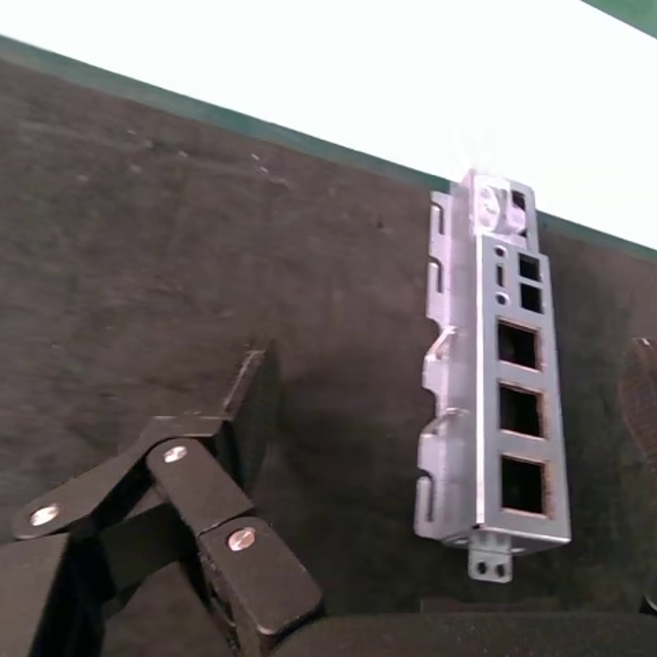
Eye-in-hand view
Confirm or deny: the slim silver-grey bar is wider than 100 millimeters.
no
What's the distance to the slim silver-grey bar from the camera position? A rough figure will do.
166 millimeters
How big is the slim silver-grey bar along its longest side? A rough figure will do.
132 millimeters
